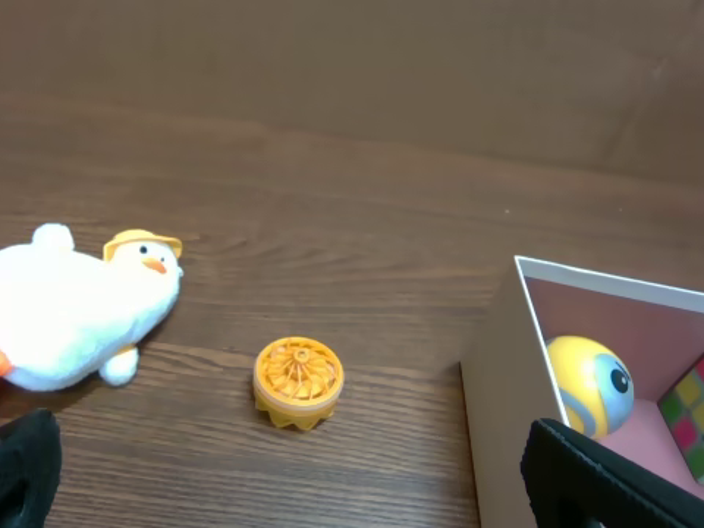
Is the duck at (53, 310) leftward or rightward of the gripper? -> Left.
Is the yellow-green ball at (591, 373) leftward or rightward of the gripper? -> Right.
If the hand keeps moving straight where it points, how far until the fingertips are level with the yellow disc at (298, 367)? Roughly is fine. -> Roughly 0.15 m.
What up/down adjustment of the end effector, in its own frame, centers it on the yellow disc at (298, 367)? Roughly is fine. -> The up/down move of the end effector in its own frame that lines it up with the yellow disc at (298, 367) is 0.10 m down.
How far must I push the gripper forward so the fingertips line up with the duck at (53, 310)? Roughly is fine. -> Around 0.13 m to go.
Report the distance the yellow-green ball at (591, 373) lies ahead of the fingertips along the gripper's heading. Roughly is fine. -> 0.13 m along the approach axis.
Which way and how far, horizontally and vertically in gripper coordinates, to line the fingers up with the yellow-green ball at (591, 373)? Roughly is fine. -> The gripper should go 0.16 m right and 0.09 m down.
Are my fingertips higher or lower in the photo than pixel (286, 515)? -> In the photo, the fingertips appear higher than pixel (286, 515).
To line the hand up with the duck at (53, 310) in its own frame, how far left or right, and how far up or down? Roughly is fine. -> To line the gripper up with the duck at (53, 310) in its own frame, it should move 0.12 m left and 0.05 m down.
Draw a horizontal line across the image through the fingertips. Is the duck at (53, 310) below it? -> No.
